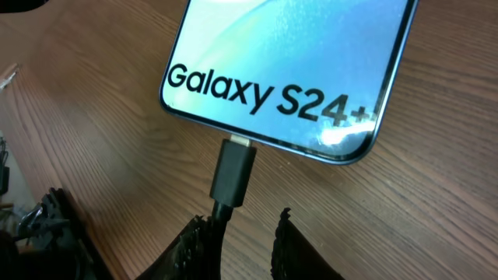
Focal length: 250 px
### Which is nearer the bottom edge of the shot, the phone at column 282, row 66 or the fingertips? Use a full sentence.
The fingertips are closer to the bottom edge than the phone at column 282, row 66.

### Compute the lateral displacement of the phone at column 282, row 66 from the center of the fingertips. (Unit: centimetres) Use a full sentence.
The horizontal offset in the image from the tool tip to the phone at column 282, row 66 is 1.1 cm right.

